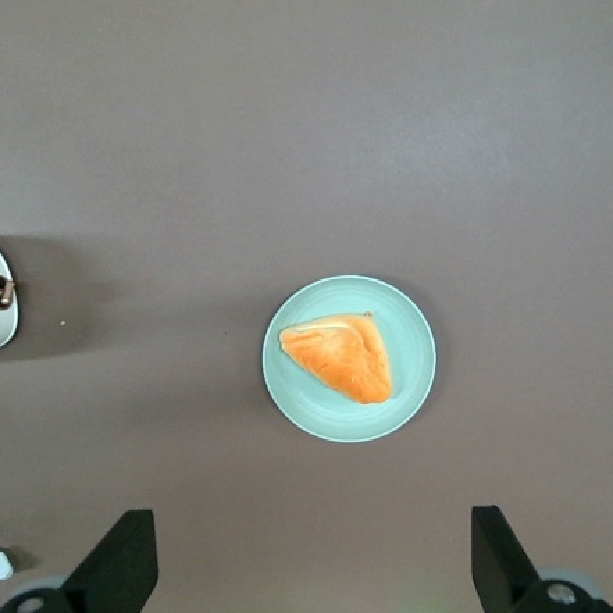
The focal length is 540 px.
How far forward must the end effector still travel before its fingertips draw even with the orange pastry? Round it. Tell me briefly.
Approx. 44 cm.
